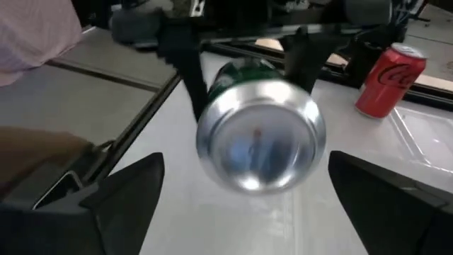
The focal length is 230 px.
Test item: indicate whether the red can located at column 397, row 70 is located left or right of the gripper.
Right.
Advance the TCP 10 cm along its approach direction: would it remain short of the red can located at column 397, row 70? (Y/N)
Y.
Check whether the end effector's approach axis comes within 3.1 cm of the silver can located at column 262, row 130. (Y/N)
Y.
